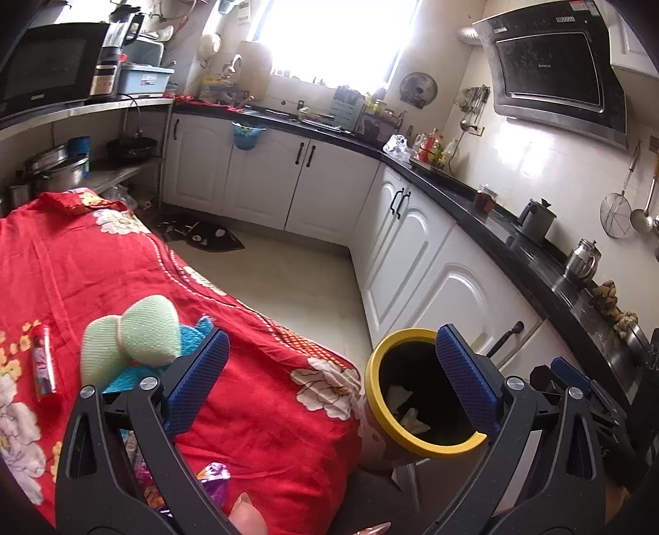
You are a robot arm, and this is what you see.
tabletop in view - Yes.
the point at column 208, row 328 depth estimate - 237 mm.
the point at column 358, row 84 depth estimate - 1554 mm.
